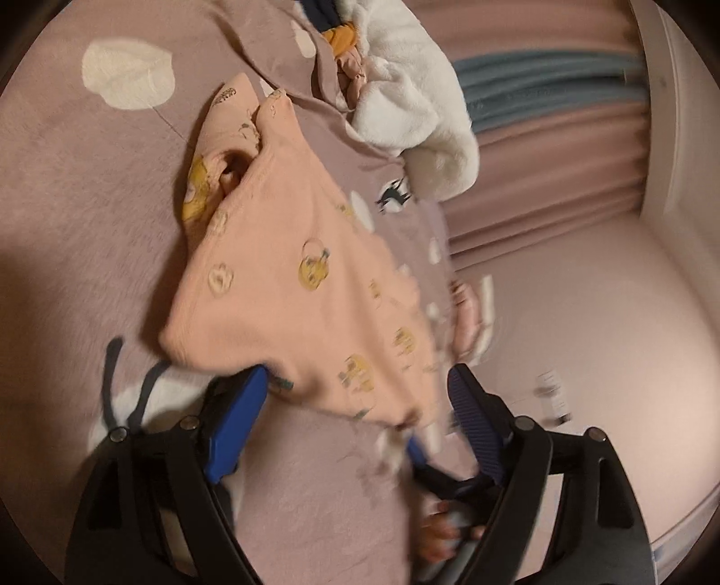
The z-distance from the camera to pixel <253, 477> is 84 millimeters.
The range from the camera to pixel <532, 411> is 1089 millimeters.
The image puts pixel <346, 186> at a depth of 345 millimeters.
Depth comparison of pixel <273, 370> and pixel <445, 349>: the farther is pixel <445, 349>.
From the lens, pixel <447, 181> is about 519 millimeters away.
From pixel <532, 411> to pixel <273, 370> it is 1426 millimeters.
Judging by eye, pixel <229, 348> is 84 millimeters from the camera.
